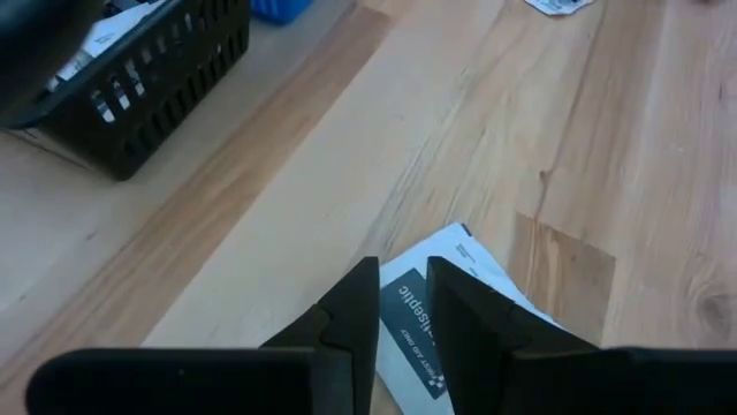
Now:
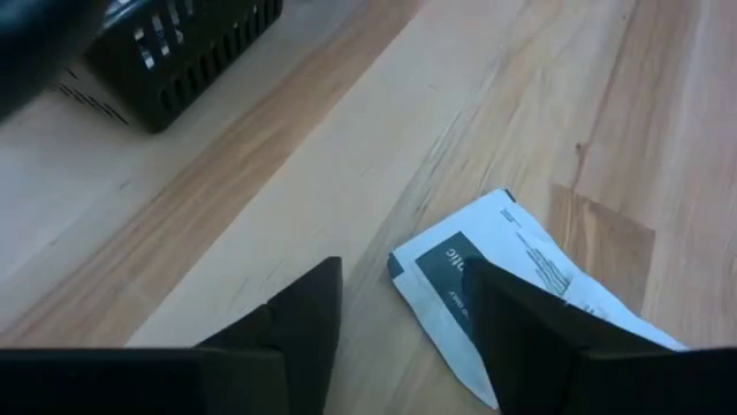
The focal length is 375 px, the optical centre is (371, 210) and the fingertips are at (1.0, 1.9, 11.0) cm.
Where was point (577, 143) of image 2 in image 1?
[541, 170]
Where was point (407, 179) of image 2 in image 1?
[374, 213]
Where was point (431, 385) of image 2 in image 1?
out of view
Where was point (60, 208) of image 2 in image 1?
[28, 262]
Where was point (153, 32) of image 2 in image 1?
[112, 89]
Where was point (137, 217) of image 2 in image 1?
[105, 268]
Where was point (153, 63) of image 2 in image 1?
[113, 118]
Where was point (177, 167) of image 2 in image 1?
[147, 213]
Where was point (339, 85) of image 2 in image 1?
[307, 120]
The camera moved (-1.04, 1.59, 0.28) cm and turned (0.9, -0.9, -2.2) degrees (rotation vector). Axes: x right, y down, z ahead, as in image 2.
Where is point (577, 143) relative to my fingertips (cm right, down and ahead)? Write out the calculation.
Same point in image 1: (541, 170)
Lens distortion: small
With the camera's turn undone = (541, 170) rotated by (-0.9, 0.9, 2.2) degrees = (549, 182)
Parallax in y = 182 - 143 = 39 px
Pixels from centre = 182 - 210 = -28 px
Depth = (focal length · move down - pixels from centre · move ahead) / parallax = (375 · 1.59 - (-28) · 0.28) / 39 = (596.25 - (-7.84)) / 39 = 604.09 / 39 = 15.5 cm
Right of the camera = (x - centre x) · depth / focal length = (577 - 371) · 15.5 / 375 = 8.5 cm
Down from the camera = (y - centre y) · depth / focal length = (143 - 210) · 15.5 / 375 = -2.8 cm
From the fingertips = (right, down, depth) - fingertips = (8.5, -2.8, 15.5) - (1.0, 1.9, 11.0) = (7.5, -4.7, 4.5) cm
Between the fingers? no
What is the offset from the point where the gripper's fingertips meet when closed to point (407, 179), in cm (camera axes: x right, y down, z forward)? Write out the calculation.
Same point in image 1: (374, 213)
Lens distortion: small
With the camera's turn undone = (374, 213) rotated by (-0.9, 0.9, 2.2) degrees = (380, 219)
Parallax in y = 219 - 179 = 40 px
Pixels from centre = 219 - 210 = 9 px
Depth = (focal length · move down - pixels from centre · move ahead) / parallax = (375 · 1.59 - 9 · 0.28) / 40 = (596.25 - 2.52) / 40 = 593.73 / 40 = 14.8 cm
Right of the camera = (x - centre x) · depth / focal length = (407 - 371) · 14.8 / 375 = 1.4 cm
Down from the camera = (y - centre y) · depth / focal length = (179 - 210) · 14.8 / 375 = -1.2 cm
From the fingertips = (right, down, depth) - fingertips = (1.4, -1.2, 14.8) - (1.0, 1.9, 11.0) = (0.4, -3.1, 3.8) cm
Between the fingers? no
